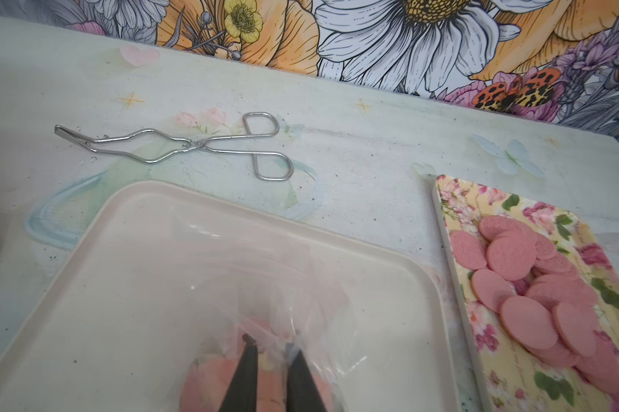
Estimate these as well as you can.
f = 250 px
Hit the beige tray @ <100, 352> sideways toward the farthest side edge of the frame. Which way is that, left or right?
right
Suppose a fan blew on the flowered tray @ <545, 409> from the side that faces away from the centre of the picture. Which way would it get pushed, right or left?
left
